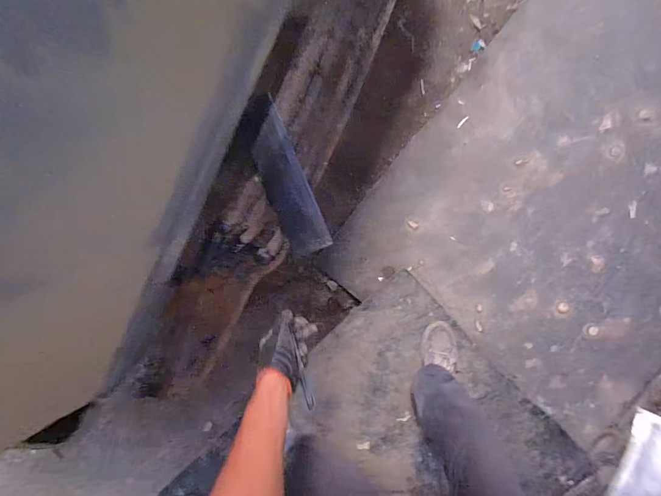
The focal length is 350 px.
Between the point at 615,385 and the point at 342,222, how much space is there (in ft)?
3.243

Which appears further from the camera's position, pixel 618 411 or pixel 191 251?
pixel 618 411

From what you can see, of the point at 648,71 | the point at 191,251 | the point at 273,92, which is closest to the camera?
the point at 191,251

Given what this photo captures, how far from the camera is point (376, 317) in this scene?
3.901 feet

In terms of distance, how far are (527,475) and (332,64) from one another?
1242 mm

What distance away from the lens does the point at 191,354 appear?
66.6cm

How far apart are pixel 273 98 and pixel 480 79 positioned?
29.19 inches

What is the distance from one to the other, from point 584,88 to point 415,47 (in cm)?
54.2

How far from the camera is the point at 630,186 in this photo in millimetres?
1090

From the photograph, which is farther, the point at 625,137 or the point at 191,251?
the point at 625,137

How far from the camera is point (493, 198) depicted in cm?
115.3

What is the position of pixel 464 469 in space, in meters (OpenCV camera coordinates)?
(0.352, 0.583, 0.927)

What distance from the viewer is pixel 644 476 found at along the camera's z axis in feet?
1.176

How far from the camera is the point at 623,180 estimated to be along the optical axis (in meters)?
1.095

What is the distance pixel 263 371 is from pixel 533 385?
98.5 centimetres

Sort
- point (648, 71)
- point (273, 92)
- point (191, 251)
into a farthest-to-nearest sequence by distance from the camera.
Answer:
point (648, 71) → point (273, 92) → point (191, 251)

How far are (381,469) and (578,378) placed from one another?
2.230 ft

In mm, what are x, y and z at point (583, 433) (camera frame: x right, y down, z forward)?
(765, 559, 1063)

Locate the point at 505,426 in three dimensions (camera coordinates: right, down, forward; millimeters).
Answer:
(541, 549, 1087)

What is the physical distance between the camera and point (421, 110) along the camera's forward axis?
1154 mm

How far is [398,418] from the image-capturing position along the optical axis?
115.3cm

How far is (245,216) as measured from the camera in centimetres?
74.3
